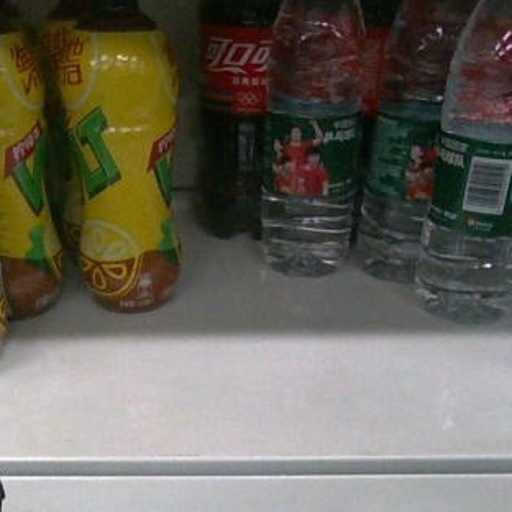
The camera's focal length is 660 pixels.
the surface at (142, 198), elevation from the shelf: 3.0 in
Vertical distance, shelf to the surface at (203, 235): 0.0 in
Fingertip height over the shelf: 5.4 in
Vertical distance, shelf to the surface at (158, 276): 1.0 in
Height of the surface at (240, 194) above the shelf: 1.6 in
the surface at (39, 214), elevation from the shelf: 2.6 in
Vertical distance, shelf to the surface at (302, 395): 0.0 in
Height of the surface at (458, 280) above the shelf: 1.2 in
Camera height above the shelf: 8.2 in
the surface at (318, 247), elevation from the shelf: 0.9 in
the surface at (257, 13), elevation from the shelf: 6.6 in
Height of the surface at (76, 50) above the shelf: 6.2 in
